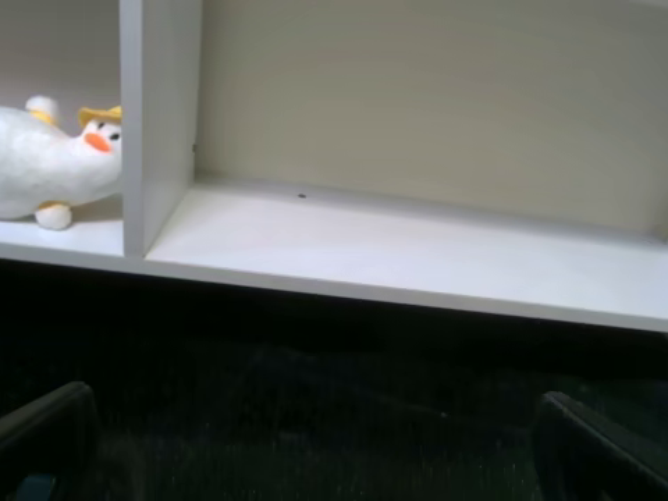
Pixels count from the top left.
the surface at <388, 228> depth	0.455 m
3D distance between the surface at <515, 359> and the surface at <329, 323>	0.176 m
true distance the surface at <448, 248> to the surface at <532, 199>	0.203 m
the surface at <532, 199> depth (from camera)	0.572 m
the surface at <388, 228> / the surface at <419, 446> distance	0.207 m
